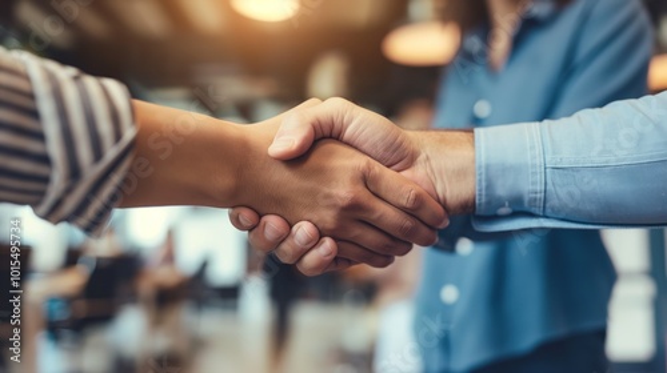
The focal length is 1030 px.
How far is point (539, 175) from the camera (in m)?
0.91
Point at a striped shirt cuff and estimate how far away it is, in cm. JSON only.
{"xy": [82, 141], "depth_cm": 81.2}
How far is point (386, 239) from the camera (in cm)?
97.9
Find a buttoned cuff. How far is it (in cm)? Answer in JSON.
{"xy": [510, 171], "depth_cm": 91.8}
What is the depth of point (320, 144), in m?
0.95
